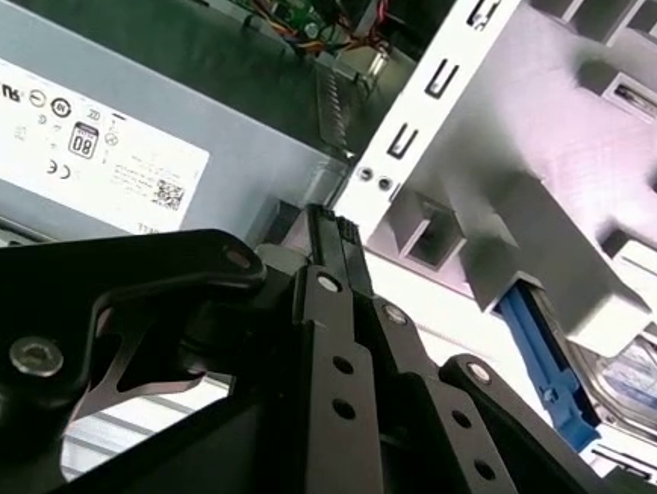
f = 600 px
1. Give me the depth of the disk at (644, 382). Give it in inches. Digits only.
13.4
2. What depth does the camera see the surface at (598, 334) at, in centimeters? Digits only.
26.9
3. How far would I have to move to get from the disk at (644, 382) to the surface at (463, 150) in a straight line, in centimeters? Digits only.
16.6
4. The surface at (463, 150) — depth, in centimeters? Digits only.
37.6
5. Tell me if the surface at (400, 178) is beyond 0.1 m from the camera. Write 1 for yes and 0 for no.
1
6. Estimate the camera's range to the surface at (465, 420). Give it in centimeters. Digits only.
9.7
